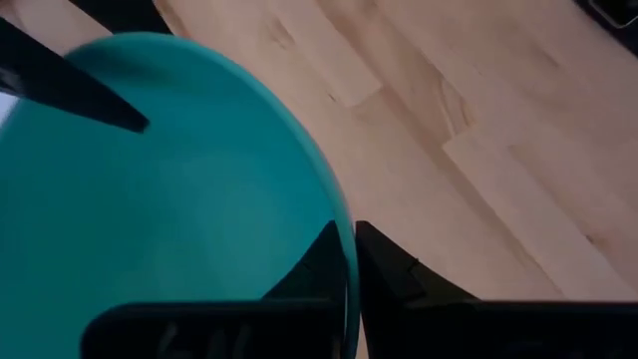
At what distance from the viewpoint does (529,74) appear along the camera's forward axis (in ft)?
1.02

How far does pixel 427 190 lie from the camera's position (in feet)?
0.97

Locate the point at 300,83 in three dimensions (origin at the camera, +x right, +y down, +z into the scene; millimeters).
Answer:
(-22, -103, 335)

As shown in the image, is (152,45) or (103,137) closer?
(152,45)

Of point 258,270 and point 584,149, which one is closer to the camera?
point 258,270

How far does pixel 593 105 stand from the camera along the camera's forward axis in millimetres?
296

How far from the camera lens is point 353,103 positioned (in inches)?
12.73

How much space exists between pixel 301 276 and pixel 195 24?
1.266ft

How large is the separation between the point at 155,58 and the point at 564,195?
1.070ft

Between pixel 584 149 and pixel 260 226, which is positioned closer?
pixel 260 226

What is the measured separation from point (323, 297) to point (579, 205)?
12.39 inches

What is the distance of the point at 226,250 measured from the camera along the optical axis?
146 mm

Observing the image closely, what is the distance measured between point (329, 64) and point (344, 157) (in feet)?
0.34

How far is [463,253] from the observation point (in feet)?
0.92

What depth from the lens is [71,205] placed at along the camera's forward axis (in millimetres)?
146

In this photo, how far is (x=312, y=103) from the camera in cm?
32.8

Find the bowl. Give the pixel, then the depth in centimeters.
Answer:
(169, 189), 14.8 centimeters

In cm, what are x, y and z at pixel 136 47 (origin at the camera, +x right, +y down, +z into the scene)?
(-6.7, -4.9, 11.5)
